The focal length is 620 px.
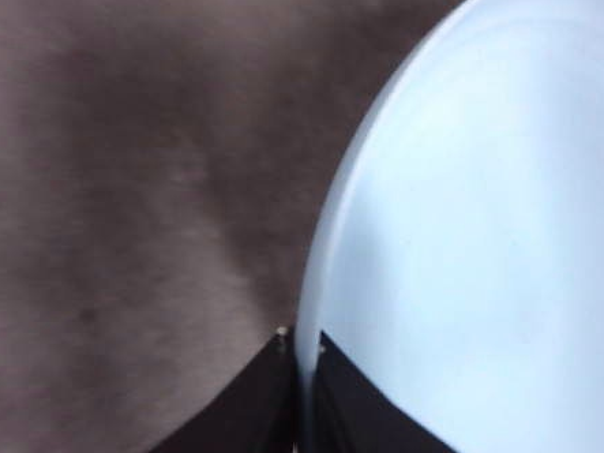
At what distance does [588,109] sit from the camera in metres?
0.195

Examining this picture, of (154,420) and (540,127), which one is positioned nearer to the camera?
(540,127)

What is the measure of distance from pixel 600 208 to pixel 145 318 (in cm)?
16.8

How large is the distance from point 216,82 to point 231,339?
107mm

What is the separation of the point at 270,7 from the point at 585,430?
204 millimetres

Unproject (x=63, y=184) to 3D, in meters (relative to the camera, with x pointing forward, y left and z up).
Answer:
(0.246, 0.095, 0.017)

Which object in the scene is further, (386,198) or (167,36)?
(167,36)

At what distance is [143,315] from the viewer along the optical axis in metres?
0.241

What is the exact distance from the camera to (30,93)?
251 millimetres

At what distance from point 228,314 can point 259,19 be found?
12.7 cm

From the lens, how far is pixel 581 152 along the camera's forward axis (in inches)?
7.76

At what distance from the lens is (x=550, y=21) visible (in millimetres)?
176

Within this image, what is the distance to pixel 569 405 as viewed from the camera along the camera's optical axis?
19.7 centimetres

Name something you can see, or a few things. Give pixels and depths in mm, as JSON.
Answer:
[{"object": "plate", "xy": [522, 239], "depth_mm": 188}]

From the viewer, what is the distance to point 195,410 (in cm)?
23.6

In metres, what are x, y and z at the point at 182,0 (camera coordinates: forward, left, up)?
(0.267, 0.052, 0.097)

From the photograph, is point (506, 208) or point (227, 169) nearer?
point (506, 208)

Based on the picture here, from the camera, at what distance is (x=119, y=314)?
0.786 feet
